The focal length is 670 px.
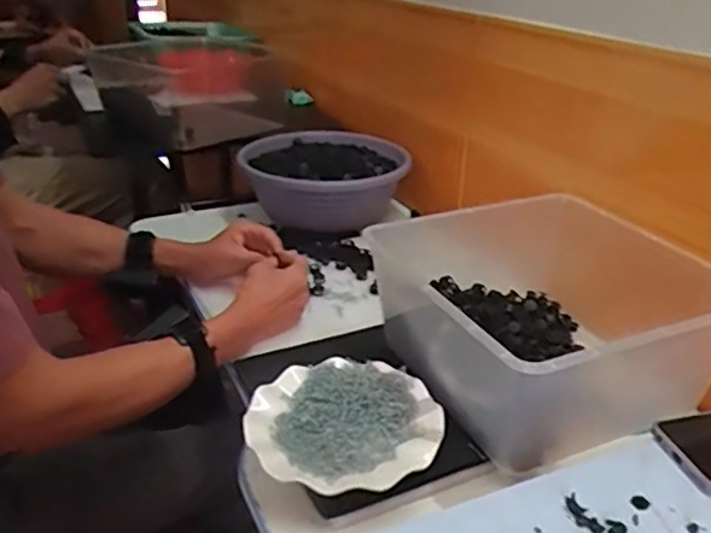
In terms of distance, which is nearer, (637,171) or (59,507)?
(59,507)

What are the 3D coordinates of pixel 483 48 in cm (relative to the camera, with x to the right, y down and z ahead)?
(17.6, -30.0, 92.8)

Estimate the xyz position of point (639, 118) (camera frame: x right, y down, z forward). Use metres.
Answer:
(0.407, -0.212, 0.968)

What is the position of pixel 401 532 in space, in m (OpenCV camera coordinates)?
(0.033, 0.189, 0.478)

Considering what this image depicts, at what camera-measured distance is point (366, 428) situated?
0.640 metres

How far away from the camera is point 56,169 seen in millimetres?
1476

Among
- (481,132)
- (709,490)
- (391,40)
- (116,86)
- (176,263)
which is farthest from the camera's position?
(391,40)

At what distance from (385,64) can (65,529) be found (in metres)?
1.178

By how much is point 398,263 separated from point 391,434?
8.52 inches

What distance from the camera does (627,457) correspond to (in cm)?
55.7

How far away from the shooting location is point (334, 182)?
1037 millimetres

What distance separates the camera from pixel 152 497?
803 millimetres

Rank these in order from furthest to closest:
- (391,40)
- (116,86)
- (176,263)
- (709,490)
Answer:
1. (391,40)
2. (116,86)
3. (176,263)
4. (709,490)

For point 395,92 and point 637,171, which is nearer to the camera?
point 637,171

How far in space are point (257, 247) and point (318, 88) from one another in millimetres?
689

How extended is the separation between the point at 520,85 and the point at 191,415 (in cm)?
66.3

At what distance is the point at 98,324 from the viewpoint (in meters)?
1.072

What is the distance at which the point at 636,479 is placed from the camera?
53.7cm

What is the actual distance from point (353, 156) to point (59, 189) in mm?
659

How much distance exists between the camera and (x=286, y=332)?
0.823m

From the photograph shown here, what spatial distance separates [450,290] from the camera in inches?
32.09

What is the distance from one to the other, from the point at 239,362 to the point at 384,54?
0.997 m

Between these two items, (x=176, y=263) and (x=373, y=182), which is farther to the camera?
(x=373, y=182)
